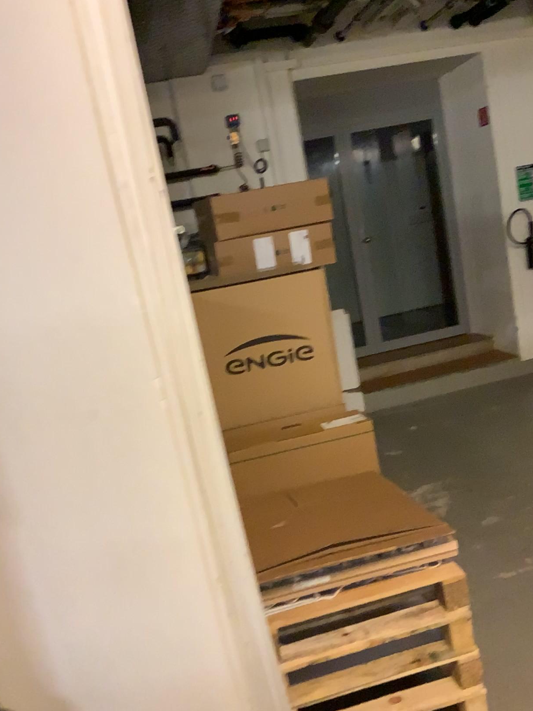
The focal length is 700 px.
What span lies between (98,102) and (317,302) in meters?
2.15

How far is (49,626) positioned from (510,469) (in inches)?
129

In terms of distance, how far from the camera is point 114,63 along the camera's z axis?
3.31ft

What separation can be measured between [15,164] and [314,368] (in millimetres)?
2190

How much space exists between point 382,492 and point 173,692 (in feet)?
4.16

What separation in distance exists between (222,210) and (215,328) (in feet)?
3.17

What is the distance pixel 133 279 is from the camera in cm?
100

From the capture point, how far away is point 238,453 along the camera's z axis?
2882 millimetres

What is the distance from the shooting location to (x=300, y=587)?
1.94 metres

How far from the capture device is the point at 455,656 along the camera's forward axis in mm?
2033

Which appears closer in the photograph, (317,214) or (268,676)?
(268,676)

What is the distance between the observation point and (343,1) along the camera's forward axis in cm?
414

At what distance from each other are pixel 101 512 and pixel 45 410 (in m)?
0.18

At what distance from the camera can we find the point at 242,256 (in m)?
3.55

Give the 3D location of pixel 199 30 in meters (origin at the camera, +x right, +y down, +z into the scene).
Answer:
(-0.39, -1.90, 4.13)

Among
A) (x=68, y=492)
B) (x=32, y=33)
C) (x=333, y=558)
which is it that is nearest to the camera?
(x=32, y=33)

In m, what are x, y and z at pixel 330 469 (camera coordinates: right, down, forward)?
(0.25, 0.45, 2.73)

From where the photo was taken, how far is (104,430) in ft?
3.40

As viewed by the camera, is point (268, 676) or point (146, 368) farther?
point (268, 676)

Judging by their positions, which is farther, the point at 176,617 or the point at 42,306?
the point at 176,617

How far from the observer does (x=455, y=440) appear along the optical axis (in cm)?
456

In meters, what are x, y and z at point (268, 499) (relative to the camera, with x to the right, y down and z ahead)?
(0.01, 0.48, 2.34)

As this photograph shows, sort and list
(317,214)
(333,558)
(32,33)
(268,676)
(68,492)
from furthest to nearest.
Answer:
(317,214) > (333,558) > (268,676) > (68,492) > (32,33)
